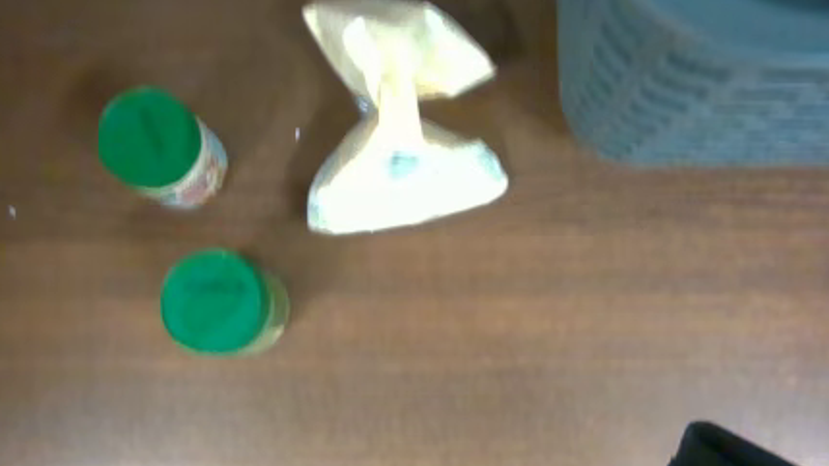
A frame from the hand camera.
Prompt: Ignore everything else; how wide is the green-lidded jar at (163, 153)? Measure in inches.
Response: Just about 2.5 inches.

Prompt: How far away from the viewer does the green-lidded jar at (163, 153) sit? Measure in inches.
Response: 16.3 inches or so.

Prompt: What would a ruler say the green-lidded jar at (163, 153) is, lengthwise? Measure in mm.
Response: 96 millimeters.

